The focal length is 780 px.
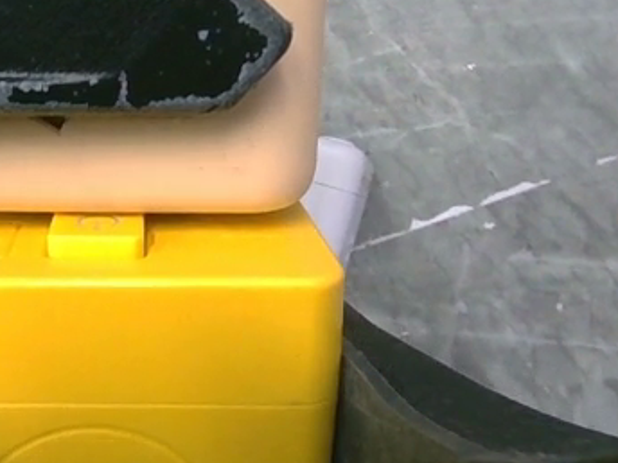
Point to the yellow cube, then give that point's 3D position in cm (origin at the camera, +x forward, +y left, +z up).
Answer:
(94, 343), at (8.6, 2.4, -1.3)

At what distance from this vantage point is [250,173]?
0.095 metres

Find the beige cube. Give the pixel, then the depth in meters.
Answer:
[103, 137], 0.090 meters

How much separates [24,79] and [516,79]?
0.251 metres

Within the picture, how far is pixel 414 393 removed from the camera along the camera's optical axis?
0.290ft

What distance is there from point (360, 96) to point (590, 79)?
3.12 inches

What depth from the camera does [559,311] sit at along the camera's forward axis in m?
0.302

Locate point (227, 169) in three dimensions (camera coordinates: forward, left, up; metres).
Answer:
(0.094, 0.010, 0.007)

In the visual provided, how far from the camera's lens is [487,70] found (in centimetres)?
30.4

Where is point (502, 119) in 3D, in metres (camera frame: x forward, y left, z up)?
(0.303, -0.068, 0.042)

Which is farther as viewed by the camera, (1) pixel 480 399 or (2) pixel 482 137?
(2) pixel 482 137

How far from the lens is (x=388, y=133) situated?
1.014 ft

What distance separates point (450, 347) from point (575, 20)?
4.97 inches

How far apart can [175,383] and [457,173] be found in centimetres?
23.0

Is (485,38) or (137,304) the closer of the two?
(137,304)

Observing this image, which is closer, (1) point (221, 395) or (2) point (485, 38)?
(1) point (221, 395)

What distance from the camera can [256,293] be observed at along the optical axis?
0.089 metres

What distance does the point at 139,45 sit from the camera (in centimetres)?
8.0

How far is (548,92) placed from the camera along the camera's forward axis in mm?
301
